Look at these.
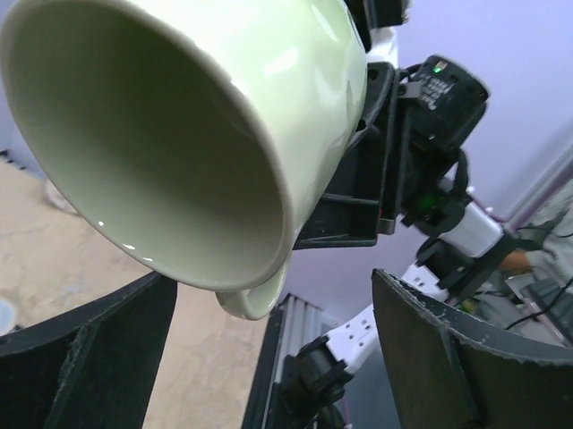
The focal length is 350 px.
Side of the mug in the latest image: left.
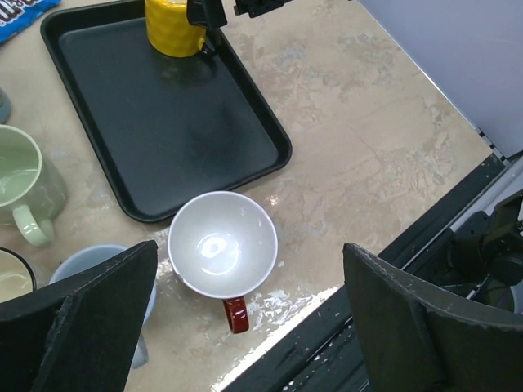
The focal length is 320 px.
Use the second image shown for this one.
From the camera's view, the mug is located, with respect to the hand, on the left.
